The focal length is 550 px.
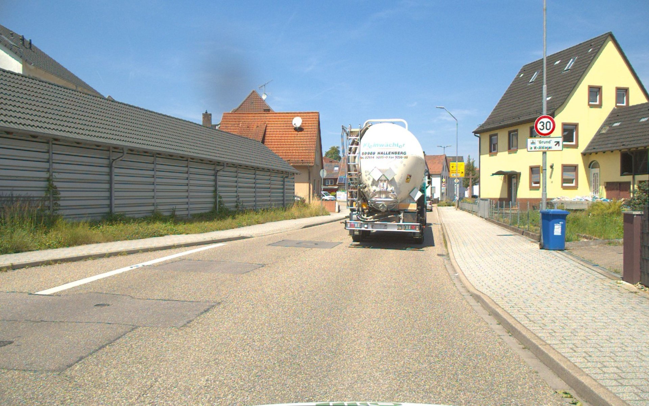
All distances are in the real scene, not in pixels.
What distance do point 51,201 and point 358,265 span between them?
28.6 feet

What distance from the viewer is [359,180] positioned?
54.8 feet

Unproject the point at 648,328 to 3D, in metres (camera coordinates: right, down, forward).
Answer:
(3.57, 1.38, 6.11)

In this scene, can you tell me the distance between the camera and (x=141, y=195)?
770 inches

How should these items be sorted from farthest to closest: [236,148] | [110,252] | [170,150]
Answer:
[236,148] > [170,150] > [110,252]

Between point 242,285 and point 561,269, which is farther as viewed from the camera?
point 561,269

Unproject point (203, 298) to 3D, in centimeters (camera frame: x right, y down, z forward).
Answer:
(-191, 143, 827)

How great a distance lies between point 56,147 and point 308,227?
13457 mm

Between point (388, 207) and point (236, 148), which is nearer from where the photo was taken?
point (388, 207)

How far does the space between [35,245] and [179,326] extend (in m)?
8.15

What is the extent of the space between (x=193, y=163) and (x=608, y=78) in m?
31.4

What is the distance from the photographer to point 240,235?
68.0 ft

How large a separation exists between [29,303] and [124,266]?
3.92 metres

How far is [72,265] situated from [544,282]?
31.0 feet

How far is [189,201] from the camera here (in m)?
23.2

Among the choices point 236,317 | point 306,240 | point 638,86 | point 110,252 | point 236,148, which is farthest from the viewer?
point 638,86

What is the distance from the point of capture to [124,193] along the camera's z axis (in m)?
18.5

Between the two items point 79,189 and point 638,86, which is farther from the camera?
point 638,86

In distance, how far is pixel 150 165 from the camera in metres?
20.2

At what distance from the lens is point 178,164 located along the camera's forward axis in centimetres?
2224

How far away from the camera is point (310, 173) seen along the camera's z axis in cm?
4902

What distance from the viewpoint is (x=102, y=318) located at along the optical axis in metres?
6.85

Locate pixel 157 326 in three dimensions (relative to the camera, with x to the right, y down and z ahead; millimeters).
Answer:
(-2064, 1454, 6547)
